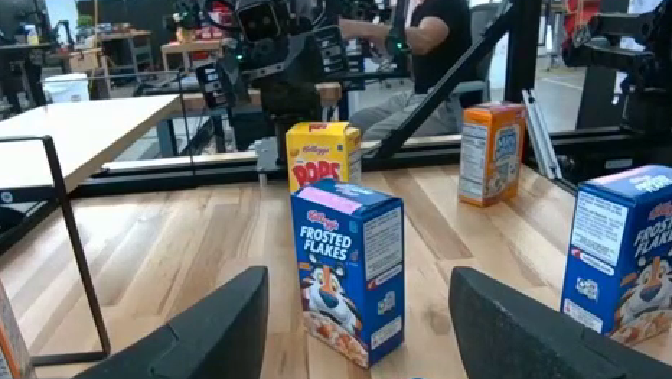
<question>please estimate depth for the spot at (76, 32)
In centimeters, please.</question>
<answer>383.5 centimeters</answer>
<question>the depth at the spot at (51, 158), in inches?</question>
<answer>12.1 inches</answer>
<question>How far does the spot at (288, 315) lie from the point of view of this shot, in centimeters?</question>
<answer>40.4 centimeters</answer>
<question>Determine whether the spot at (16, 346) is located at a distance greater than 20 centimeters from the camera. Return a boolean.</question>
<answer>true</answer>
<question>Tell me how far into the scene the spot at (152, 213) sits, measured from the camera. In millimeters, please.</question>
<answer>649 millimeters</answer>
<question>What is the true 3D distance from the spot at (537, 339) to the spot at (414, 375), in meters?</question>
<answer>0.283 meters</answer>
